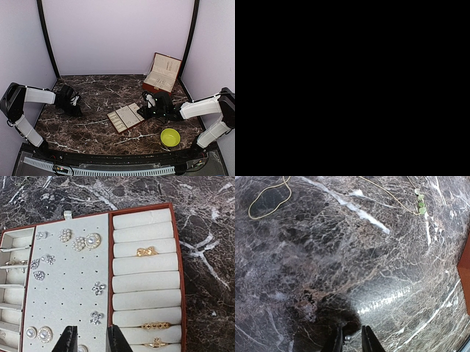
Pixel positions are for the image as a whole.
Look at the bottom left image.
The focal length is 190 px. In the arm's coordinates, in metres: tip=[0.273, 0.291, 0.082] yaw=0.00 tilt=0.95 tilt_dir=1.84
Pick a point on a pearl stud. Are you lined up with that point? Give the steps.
Pearl stud: pixel (82, 350)
Spot straight below the gripper: (119, 328)
Gap right in the picture ≈ -0.027 m
Gap up in the picture ≈ -0.018 m
Picture right, in the arm's axes = (cos(yaw), sin(yaw)) = (cos(0.00), sin(0.00)) = (1.000, 0.000)
Picture up, in the arm's axes = (-sin(yaw), cos(yaw)) = (0.000, 1.000)
Move = gap right × picture right + gap up × picture up = -0.027 × (1.000, 0.000) + (-0.018) × (0.000, 1.000) = (-0.027, -0.018) m
Target = tip + move = (0.273, 0.291) + (-0.027, -0.018) = (0.246, 0.273) m
Length of the move = √((-0.027)² + (-0.018)²) = 0.032 m
Lined up (within 0.02 m)? 0.032 ≥ 0.02, so no
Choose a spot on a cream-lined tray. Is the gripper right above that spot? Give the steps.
Cream-lined tray: pixel (69, 288)
Spot straight below the gripper: (119, 328)
Gap right in the picture ≈ -0.041 m
Gap up in the picture ≈ 0.038 m
Picture right, in the arm's axes = (cos(yaw), sin(yaw)) = (cos(0.00), sin(0.00)) = (1.000, 0.000)
Picture up, in the arm's axes = (-sin(yaw), cos(yaw)) = (0.000, 1.000)
Move = gap right × picture right + gap up × picture up = -0.041 × (1.000, 0.000) + 0.038 × (0.000, 1.000) = (-0.041, 0.038) m
Target = tip + move = (0.273, 0.291) + (-0.041, 0.038) = (0.232, 0.329) m
Length of the move = √((-0.041)² + 0.038²) = 0.056 m
Lined up (within 0.02 m)? 0.056 ≥ 0.02, so no
